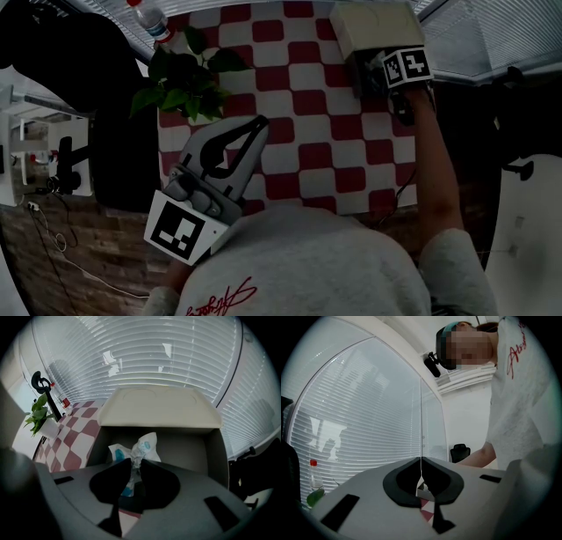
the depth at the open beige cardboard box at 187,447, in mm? 132
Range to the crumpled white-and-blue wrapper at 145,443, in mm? 110
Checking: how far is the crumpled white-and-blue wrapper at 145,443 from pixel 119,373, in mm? 281
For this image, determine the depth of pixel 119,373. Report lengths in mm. 217
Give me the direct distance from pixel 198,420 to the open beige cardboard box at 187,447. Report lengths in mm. 70
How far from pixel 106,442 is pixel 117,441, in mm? 30
